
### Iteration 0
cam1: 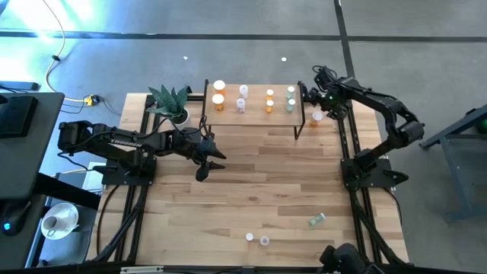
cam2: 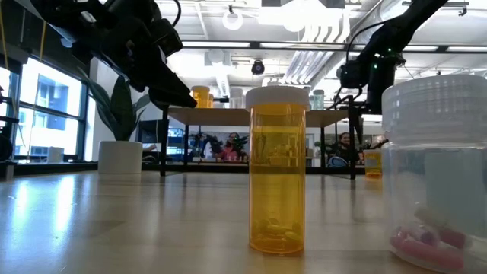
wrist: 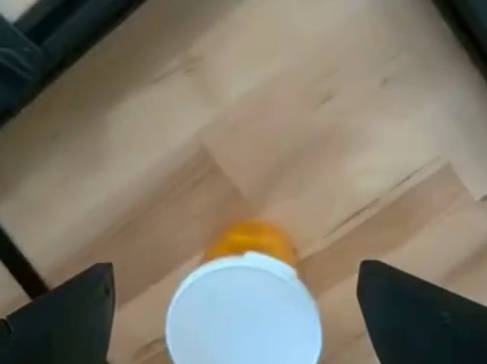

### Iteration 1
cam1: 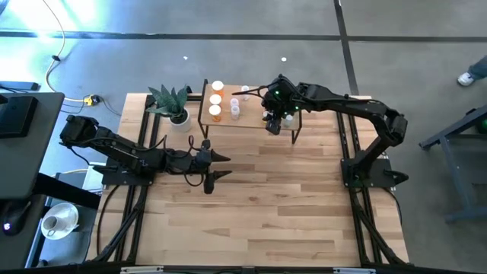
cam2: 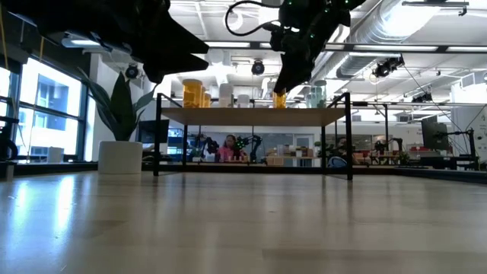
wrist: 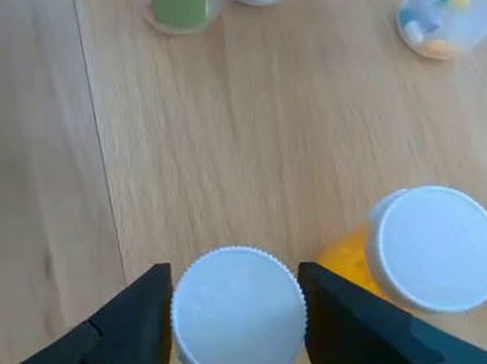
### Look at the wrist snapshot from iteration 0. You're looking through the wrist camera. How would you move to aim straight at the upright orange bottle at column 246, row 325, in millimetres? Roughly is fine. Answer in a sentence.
The lateral and vertical move bringing the gripper in line with the upright orange bottle at column 246, row 325 is 3 millimeters right and 21 millimeters down.

